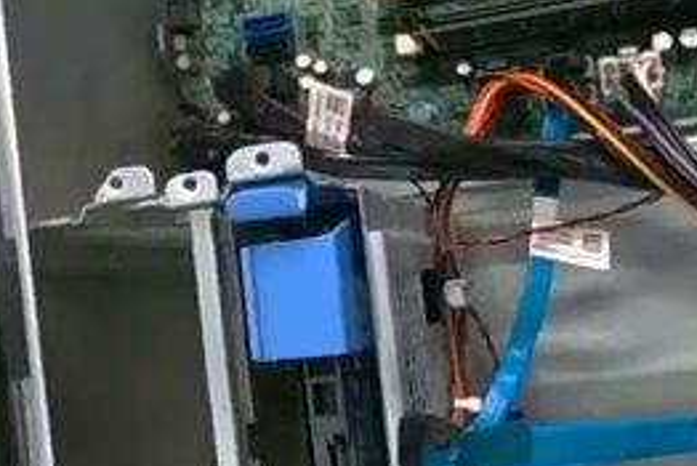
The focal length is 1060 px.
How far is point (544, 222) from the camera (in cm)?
31.4
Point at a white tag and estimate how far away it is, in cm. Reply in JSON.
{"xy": [581, 246], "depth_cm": 31.5}
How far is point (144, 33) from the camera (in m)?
0.359
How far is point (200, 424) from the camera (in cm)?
37.8
